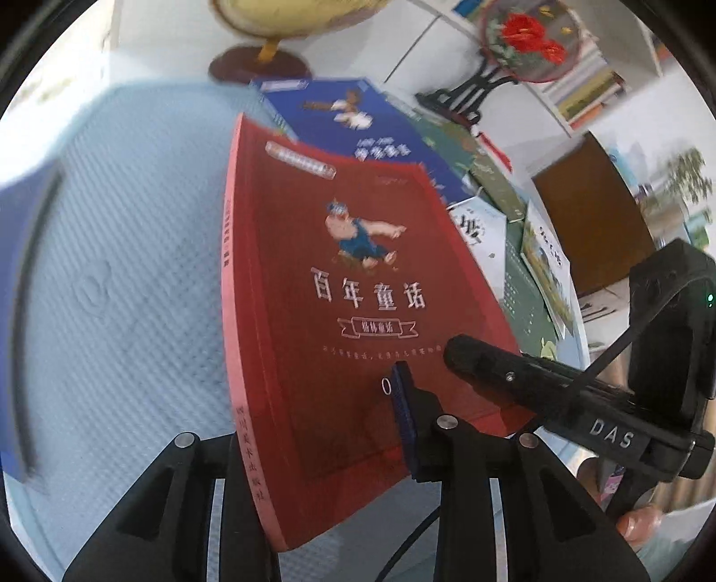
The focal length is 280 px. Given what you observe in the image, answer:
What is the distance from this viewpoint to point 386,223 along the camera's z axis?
6.97 inches

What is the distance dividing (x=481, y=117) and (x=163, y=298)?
0.611 m

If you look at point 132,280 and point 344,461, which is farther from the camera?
point 132,280

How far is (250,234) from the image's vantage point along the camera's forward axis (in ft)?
0.368

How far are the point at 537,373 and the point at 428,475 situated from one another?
6.8cm

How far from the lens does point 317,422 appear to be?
9.7 centimetres

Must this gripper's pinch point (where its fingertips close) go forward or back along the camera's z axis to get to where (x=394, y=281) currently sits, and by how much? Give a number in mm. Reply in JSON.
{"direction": "forward", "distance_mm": 27}

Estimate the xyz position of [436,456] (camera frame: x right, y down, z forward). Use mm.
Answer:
(24, 46, 68)

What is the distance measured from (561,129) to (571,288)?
1.292 ft

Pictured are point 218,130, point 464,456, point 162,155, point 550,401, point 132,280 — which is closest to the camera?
point 464,456

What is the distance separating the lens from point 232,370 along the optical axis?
7.4cm

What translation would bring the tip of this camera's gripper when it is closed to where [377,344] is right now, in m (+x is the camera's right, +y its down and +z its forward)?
(0.012, -0.012, 0.004)

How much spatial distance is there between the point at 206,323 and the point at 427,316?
12.4cm

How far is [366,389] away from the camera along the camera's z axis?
0.390ft

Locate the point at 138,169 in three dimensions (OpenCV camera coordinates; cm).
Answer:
(-15.6, -9.3, 13.5)

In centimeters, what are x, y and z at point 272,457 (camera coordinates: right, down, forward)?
(-2.4, 4.6, 6.7)

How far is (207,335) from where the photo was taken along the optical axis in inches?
5.23

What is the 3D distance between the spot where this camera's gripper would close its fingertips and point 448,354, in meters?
0.051

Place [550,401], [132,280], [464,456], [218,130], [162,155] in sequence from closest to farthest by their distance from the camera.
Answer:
[464,456] → [550,401] → [132,280] → [162,155] → [218,130]

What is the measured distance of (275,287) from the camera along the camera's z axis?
113mm

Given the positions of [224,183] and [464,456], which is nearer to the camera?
[464,456]

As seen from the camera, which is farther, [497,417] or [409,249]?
[409,249]

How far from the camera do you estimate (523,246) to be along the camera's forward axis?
1.009ft

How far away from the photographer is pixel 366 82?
0.281m

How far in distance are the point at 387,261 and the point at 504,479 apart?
13.0cm

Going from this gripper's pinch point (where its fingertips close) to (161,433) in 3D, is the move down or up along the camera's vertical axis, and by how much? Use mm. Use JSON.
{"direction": "down", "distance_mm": 35}

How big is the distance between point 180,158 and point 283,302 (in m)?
0.149
